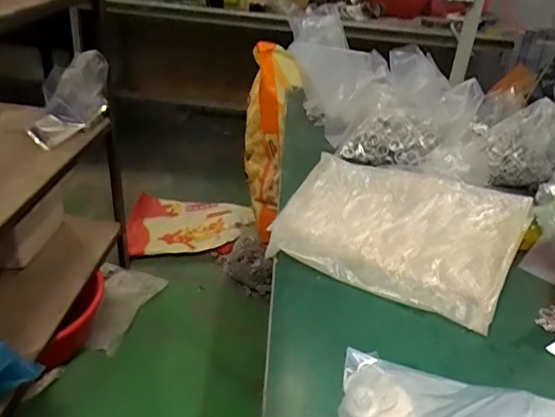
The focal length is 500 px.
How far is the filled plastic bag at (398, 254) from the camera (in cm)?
75.5
